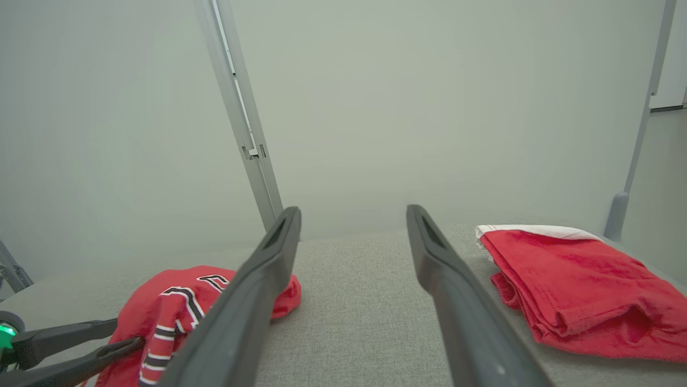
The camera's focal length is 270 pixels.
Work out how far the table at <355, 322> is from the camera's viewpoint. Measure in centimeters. The table at <355, 322> sits about 28.6 cm away.
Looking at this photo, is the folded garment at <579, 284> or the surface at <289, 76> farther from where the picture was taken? The surface at <289, 76>, I'd say.
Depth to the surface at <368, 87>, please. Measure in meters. Maybe 0.641 m.
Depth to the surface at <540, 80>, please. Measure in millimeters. It's roughly 610 mm from the lens.
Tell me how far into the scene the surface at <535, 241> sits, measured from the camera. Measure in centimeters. The surface at <535, 241> sits about 30.7 cm away.
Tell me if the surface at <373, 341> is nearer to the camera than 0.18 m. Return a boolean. false
